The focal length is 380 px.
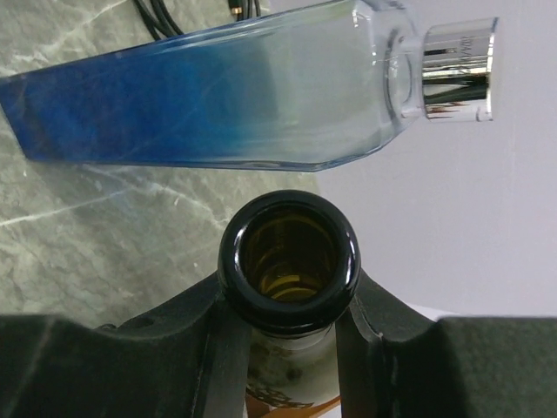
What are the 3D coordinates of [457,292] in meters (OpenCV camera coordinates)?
(0.304, 0.141, 0.616)

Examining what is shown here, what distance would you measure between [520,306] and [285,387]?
22.85 inches

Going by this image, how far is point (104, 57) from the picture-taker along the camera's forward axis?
0.638ft

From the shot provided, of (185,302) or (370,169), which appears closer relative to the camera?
(185,302)

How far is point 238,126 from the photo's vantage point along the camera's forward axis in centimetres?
16.2

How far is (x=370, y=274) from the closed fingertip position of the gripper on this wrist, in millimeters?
587

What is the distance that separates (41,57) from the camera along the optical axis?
295 millimetres

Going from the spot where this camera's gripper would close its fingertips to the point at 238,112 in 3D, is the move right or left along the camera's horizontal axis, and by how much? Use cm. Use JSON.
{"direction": "left", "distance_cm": 2.3}

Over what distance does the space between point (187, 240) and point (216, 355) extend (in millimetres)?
348

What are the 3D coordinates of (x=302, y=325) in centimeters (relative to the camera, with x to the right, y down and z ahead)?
(0.6, 2.8, 9.1)

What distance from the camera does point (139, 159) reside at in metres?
0.214

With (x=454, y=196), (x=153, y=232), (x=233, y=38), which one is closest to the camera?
(x=233, y=38)

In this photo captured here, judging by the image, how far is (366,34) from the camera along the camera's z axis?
0.119 m

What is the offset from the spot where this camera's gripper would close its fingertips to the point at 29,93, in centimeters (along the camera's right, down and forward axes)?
(-16.3, -9.0, 9.9)

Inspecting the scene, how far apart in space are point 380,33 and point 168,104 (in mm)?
105

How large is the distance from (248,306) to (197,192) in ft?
1.145

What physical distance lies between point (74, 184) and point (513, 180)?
1.628 ft

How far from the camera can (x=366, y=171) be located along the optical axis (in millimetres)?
580

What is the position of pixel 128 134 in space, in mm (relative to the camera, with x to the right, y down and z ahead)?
(-80, -40, 210)

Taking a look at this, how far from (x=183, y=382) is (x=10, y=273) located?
0.951 ft

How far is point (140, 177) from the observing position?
371 millimetres

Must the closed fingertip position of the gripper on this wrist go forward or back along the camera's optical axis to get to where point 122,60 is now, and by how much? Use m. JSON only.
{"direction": "forward", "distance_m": 0.037}

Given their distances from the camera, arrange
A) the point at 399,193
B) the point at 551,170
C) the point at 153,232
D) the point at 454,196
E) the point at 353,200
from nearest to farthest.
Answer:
the point at 153,232 → the point at 551,170 → the point at 454,196 → the point at 399,193 → the point at 353,200

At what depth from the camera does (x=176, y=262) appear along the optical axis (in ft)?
1.356

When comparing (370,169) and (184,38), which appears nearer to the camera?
(184,38)

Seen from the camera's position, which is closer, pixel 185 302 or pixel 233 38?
pixel 185 302

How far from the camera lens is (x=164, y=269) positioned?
15.81 inches
